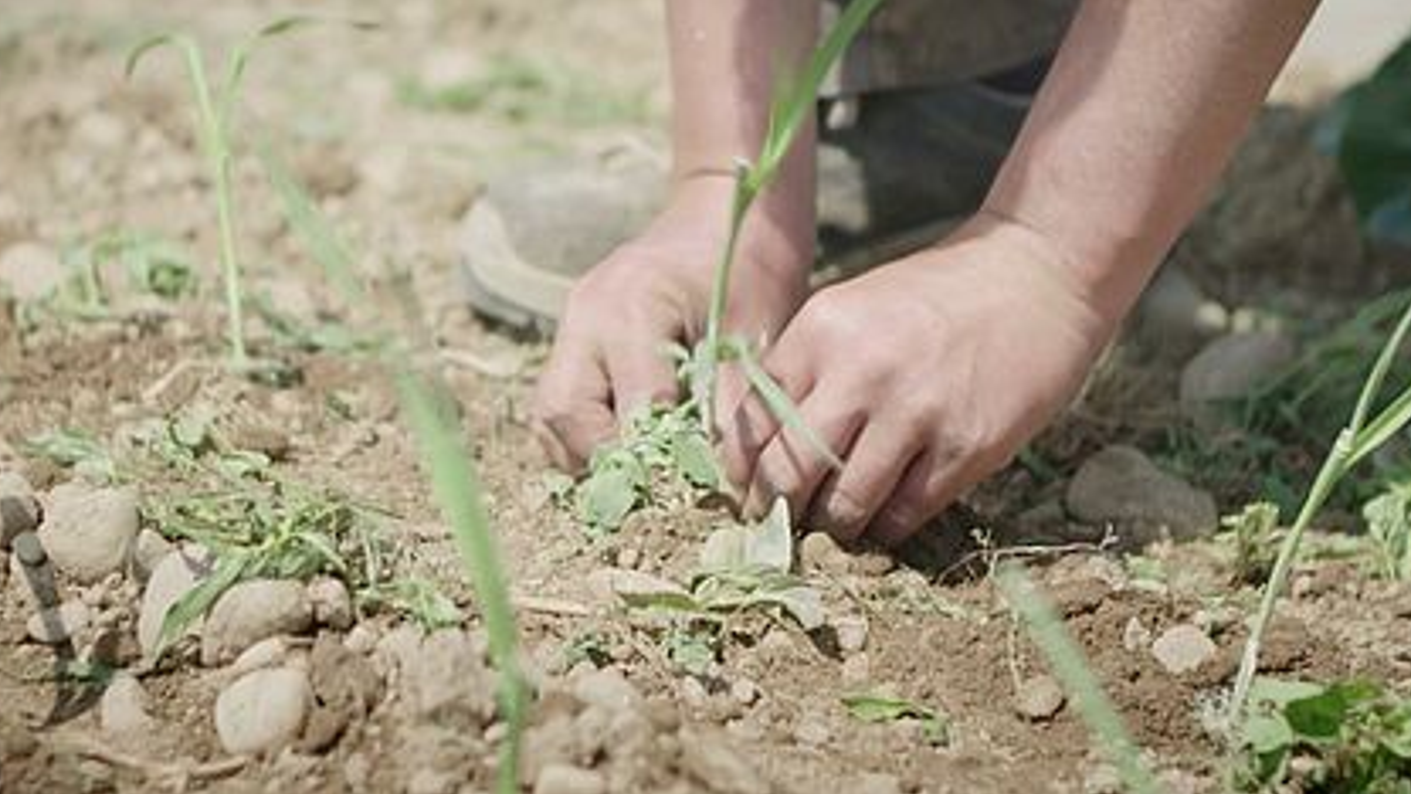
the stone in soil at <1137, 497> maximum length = 5.3 centimetres.
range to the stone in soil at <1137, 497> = 118.9 centimetres.
